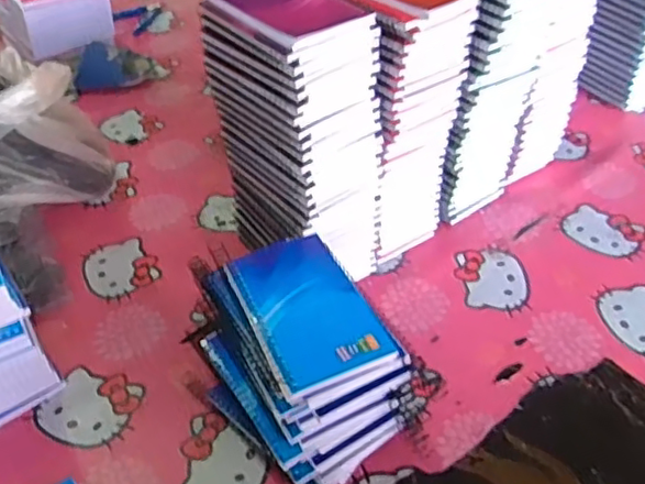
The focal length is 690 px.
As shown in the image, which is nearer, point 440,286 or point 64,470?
point 64,470

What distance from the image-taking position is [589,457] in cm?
58.3

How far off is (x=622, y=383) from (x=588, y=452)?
8.8cm

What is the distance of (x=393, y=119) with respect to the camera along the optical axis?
0.613 metres

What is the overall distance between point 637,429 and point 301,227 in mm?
331

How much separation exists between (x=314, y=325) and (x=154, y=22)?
860 millimetres

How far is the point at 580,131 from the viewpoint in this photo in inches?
37.09

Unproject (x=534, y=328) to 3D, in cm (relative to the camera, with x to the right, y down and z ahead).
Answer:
(20.3, 8.1, 68.4)

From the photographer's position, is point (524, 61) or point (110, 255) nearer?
point (524, 61)

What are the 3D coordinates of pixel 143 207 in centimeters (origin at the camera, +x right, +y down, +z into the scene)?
(-21.5, -4.2, 80.9)

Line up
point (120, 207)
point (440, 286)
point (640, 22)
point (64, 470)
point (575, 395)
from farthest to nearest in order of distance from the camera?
point (640, 22) > point (120, 207) > point (440, 286) > point (575, 395) > point (64, 470)

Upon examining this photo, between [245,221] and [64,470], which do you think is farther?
[245,221]

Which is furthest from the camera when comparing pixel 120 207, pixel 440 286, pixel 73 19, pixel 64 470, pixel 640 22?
pixel 73 19

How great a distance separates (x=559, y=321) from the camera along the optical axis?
0.692m

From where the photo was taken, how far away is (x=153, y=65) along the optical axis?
1051 mm

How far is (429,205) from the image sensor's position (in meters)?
0.739

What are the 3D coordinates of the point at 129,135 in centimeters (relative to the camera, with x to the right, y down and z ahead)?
(-26.7, -14.6, 91.8)

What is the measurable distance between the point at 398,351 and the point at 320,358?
0.184 feet

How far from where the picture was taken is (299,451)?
51.7 cm

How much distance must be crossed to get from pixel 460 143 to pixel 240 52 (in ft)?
0.870

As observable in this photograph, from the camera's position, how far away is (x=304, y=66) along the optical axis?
20.14 inches

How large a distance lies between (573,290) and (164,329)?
41.6cm

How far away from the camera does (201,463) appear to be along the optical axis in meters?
0.570
